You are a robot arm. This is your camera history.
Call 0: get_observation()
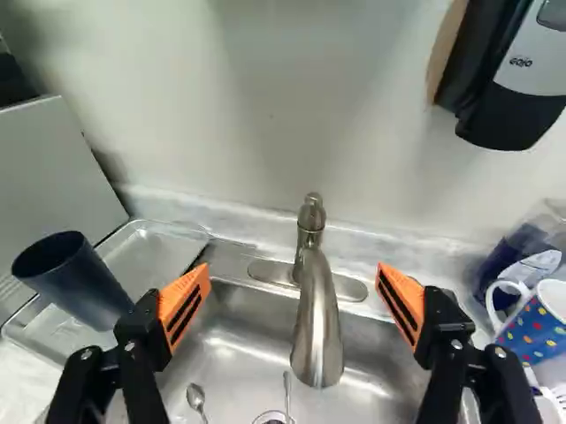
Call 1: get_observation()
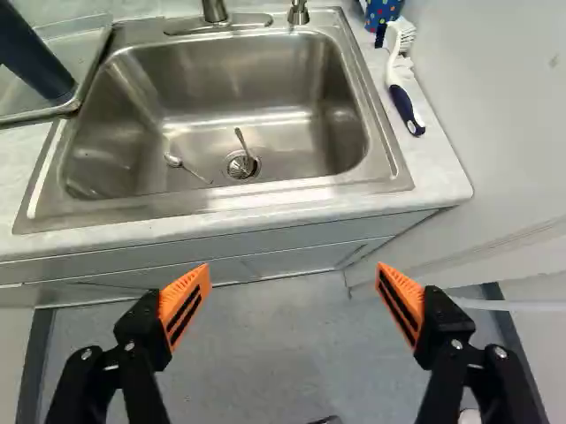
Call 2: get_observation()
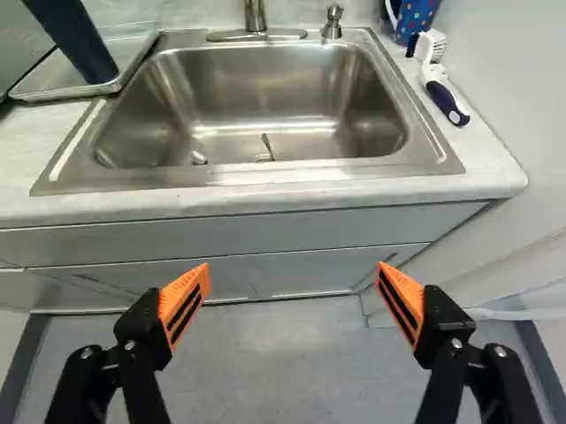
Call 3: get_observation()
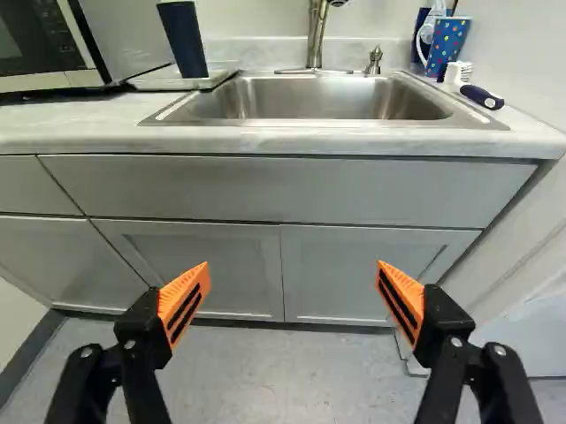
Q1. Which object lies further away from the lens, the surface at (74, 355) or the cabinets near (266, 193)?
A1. cabinets near (266, 193)

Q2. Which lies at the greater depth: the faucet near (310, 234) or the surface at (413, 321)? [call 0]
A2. faucet near (310, 234)

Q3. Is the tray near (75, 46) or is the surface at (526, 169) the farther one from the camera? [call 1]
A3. tray near (75, 46)

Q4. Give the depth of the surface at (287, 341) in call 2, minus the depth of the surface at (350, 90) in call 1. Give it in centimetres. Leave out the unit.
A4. 54.0

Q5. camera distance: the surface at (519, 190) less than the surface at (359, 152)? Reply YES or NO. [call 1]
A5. YES

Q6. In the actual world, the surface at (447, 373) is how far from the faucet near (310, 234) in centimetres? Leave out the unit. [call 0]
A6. 26.9

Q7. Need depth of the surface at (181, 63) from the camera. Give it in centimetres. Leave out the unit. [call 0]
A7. 35.3

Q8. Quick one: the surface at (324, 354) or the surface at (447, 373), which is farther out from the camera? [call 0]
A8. surface at (324, 354)

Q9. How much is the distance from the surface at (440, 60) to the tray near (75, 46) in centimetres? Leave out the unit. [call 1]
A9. 79.3

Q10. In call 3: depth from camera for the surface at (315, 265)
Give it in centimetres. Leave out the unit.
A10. 58.7

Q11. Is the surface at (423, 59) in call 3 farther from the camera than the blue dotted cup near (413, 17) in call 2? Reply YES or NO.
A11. YES

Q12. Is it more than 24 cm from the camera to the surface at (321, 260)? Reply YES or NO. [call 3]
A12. YES

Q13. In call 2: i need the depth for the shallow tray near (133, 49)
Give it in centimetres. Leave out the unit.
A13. 51.0

